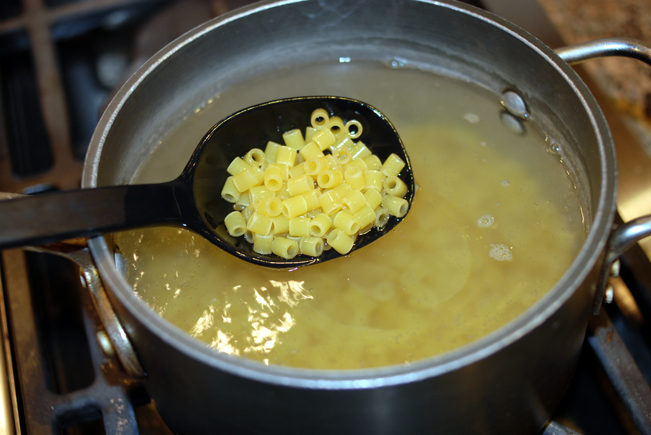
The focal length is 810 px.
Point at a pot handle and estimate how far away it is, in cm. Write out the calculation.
Pixel: (100, 304)
Edges: (65, 240), (139, 378)
Size in the image = √((139 - 65)² + (378 - 240)²) = 157 px
Physical size ≈ 6.5 cm
Depth = focal length · physical size / size in the image = 810 · 6.5 / 157 = 33.5 cm
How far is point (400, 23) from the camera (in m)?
0.434
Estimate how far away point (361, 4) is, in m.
0.429
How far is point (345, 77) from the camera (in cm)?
44.9
